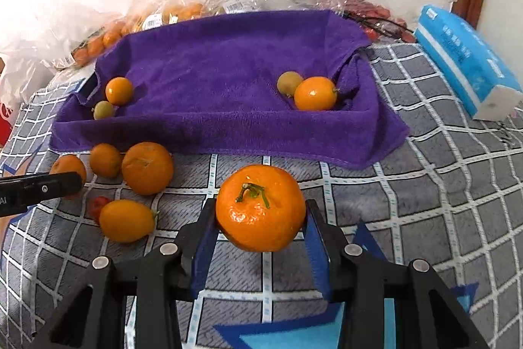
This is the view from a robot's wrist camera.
(1) Reading the photo row by row from the bottom, which of the tangerine at 147,168 or the yellowish fruit at 289,80 would you reach first?
Solution: the tangerine
(2) With left and right reversed by mistake, which of the yellowish fruit at 289,80 or the tangerine at 147,168 would be picked as 'the one on the left'?
Solution: the yellowish fruit
(3) From the camera, which is not to the left of the other, the oval fruit at 259,200 or the tangerine at 147,168?
Solution: the oval fruit
(4) If a horizontal line swept up the image from its bottom edge, which would it touch first, the yellowish fruit at 289,80 or the oval fruit at 259,200?
Solution: the oval fruit
(5) If the robot was trying to centre the grey checked cloth at 418,202, did its aim overshoot to the left?
Solution: yes
